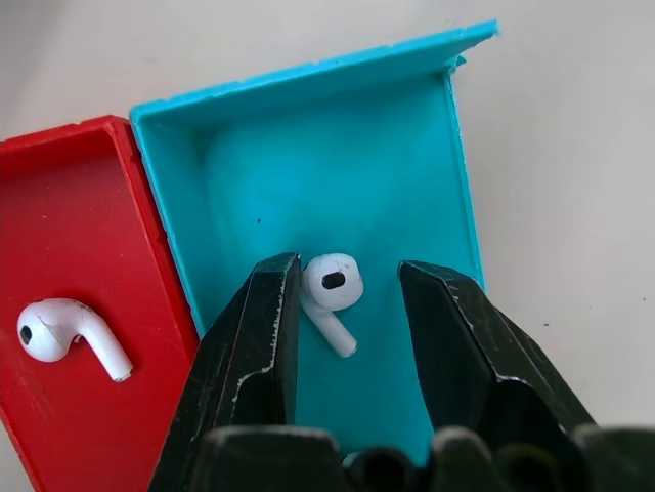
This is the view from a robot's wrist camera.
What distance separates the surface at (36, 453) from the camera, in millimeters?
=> about 116 millimeters
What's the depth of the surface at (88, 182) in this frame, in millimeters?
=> about 100 millimeters
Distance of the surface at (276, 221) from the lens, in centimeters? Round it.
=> about 11 centimeters
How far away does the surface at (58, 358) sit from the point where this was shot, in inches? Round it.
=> about 4 inches
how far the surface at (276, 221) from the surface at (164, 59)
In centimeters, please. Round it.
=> about 5 centimeters
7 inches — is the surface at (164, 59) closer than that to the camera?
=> yes
